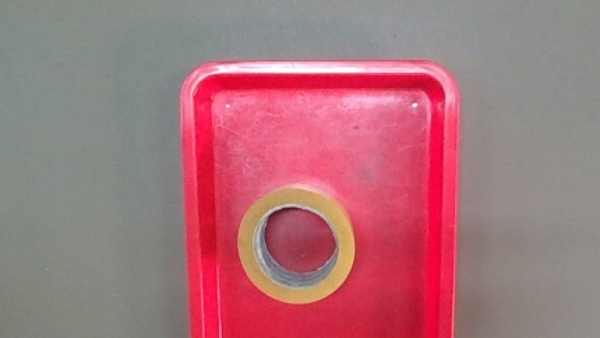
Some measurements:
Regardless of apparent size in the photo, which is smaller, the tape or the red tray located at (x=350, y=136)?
The tape.
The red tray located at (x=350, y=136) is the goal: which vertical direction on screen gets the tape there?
Up.
